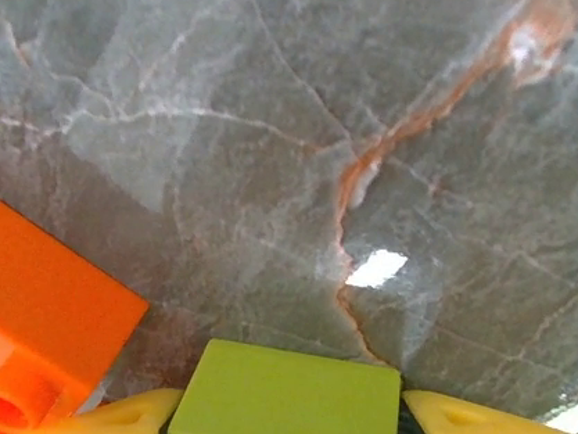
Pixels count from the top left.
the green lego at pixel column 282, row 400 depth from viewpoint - 8.0 cm
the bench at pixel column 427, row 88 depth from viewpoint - 6.1 cm
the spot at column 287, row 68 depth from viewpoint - 6.4 cm
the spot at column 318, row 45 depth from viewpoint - 6.2 cm
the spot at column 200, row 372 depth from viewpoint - 8.4 cm
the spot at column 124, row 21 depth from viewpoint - 6.5 cm
